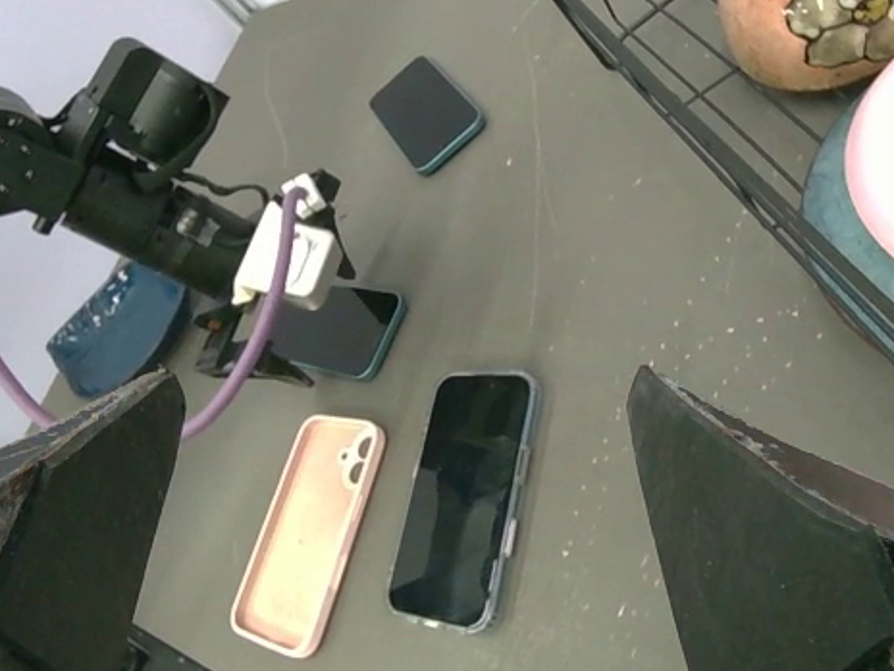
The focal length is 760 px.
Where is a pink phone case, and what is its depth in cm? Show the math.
Location: (293, 577)
Edge pixels: (268, 649), (345, 418)
Size in the image = √((345 - 268)² + (649 - 418)²) = 243 px
Physical size ≈ 15.5 cm
Depth = focal length × physical size / size in the image = 760 × 15.5 / 243 = 48.5 cm
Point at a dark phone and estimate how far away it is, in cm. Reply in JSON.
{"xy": [340, 338], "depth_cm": 57.4}
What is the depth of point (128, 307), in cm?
77.0
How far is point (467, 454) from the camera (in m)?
0.453
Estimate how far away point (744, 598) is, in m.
0.098
